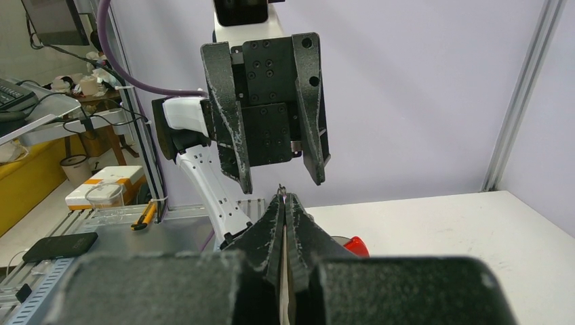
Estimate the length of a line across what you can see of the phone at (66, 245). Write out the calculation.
Actual span: about 16.2 cm
Opposite edges: (27, 251), (93, 242)
Span in the image = sqrt((93 - 27)^2 + (251 - 242)^2) = 67 px
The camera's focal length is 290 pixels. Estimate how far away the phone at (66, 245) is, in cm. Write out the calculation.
Depth = focal length * actual span / span in the image = 290 * 16.2 / 67 = 70.1 cm
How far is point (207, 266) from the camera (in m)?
0.033
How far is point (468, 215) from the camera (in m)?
0.789
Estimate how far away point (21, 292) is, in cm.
60.1
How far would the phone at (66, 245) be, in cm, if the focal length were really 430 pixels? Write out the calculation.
Depth = focal length * actual span / span in the image = 430 * 16.2 / 67 = 104.0 cm
